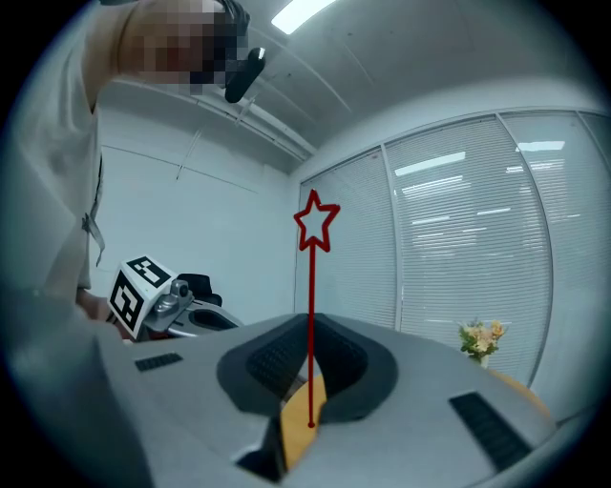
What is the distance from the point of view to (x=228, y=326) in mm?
182

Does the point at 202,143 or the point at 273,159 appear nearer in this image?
the point at 202,143

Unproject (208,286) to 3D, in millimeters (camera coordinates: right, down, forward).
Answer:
(-841, 378, 1061)

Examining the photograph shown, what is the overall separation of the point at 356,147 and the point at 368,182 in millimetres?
462

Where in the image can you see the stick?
(311,285)

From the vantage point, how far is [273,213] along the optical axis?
1.793 m

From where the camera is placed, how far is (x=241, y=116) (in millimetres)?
1105

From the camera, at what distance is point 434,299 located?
2.304 feet

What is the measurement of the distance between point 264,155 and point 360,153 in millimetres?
1282

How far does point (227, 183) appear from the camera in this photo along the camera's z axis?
1.422m

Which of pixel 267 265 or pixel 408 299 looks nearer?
pixel 408 299

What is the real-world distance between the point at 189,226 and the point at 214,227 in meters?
0.241

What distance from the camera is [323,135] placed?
5.484 feet

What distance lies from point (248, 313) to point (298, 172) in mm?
1889

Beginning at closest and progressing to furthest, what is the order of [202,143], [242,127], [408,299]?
1. [408,299]
2. [202,143]
3. [242,127]

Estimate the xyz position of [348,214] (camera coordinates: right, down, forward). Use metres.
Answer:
(0.379, -0.250, 1.274)

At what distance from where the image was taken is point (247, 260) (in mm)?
1494

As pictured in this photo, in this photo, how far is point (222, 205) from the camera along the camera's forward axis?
54.12 inches
